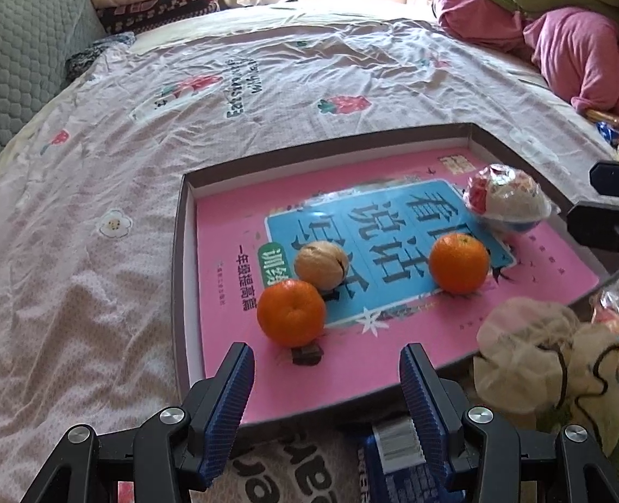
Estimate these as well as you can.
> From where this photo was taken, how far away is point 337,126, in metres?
Depth: 0.377 m.
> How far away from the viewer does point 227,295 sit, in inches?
The camera is 8.7 in from point 227,295.
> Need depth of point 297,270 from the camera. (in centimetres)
Estimated at 20.4 cm.
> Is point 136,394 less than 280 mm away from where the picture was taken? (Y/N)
Y.
